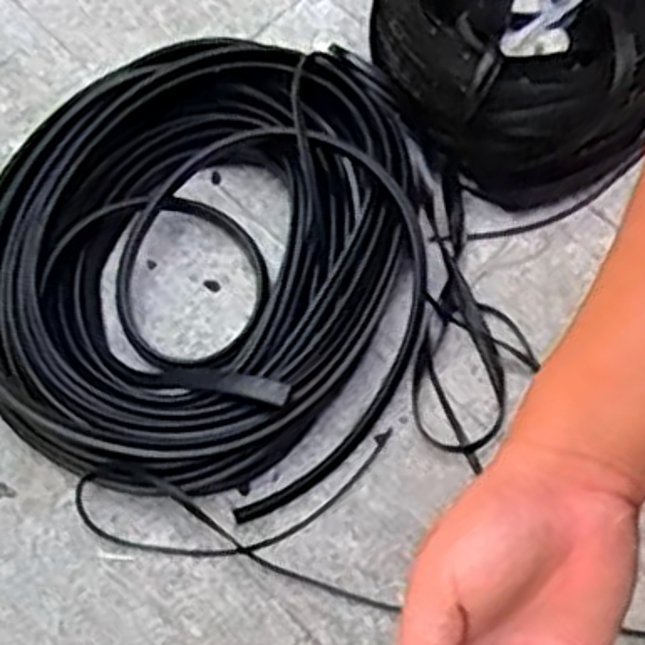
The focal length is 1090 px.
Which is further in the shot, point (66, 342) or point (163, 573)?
point (66, 342)

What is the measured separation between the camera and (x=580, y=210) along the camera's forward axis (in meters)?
1.32

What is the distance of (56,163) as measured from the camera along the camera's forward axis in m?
1.37

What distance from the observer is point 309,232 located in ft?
4.20

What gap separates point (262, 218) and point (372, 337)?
21.6 centimetres

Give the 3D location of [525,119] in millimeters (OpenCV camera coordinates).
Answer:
(236, -235, 1276)

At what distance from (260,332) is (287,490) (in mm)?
180

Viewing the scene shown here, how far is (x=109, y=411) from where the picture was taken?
1.18 meters

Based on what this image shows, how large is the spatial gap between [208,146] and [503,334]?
0.42 meters

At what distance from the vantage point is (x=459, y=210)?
1.31 meters

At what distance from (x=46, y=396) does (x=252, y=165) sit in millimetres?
378

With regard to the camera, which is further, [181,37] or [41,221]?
[181,37]

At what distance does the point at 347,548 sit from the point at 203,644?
0.602 feet

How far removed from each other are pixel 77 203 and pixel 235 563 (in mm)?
477

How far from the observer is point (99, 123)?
4.556 feet

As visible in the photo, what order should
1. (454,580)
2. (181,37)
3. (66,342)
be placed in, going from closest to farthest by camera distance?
(454,580)
(66,342)
(181,37)

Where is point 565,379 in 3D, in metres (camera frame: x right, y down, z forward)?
(0.108, 0.025, 0.483)

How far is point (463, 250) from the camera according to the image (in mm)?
1306

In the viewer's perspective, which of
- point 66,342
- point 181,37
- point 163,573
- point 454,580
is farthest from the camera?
point 181,37

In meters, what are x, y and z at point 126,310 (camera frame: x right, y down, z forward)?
(-0.233, -0.013, 1.306)

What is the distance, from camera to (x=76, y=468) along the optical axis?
1201mm

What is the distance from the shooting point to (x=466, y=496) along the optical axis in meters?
0.49
